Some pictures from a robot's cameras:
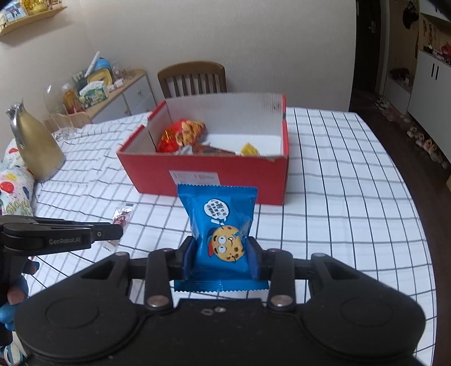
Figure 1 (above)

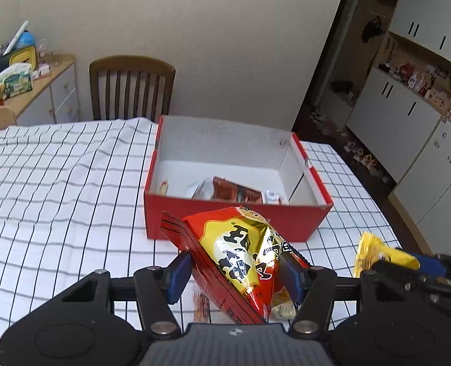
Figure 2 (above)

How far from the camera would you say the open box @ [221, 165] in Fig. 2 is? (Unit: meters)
0.543
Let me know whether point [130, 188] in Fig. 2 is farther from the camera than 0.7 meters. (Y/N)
N
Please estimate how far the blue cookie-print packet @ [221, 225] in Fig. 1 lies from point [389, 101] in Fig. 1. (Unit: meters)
3.082
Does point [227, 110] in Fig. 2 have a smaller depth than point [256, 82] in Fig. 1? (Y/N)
N
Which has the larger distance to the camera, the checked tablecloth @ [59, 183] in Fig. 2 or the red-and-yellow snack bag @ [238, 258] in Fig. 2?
checked tablecloth
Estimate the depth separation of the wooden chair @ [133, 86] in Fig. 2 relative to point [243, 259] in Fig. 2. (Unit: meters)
0.976
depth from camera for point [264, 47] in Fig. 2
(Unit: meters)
1.111
